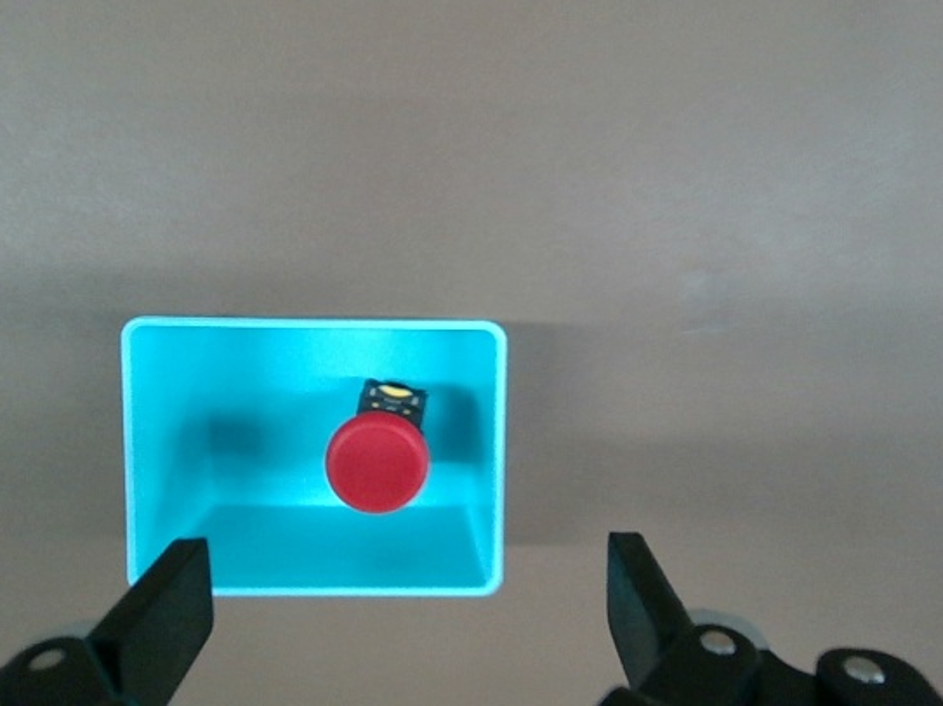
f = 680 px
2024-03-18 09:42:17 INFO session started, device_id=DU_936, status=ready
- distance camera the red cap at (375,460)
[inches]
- I'd say 9.6 inches.
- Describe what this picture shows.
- Two black gripper fingers are open above a plain grey-brown surface, where a bright blue rectangular container holds an object with a round red top and a black body with yellow markings.
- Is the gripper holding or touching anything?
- No, the gripper is open and isn't holding anything.
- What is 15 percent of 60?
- 9
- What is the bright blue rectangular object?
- It is an open container, like a small bin or tray.
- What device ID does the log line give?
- The device ID is DU_936.
